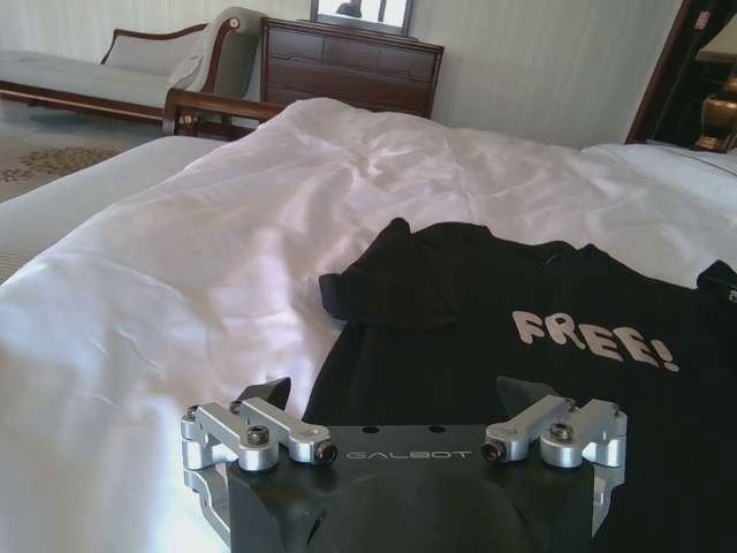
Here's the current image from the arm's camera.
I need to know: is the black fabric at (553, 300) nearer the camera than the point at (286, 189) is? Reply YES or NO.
YES
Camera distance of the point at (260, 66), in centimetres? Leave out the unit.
295.2
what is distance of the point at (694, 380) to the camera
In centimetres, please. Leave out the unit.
43.6
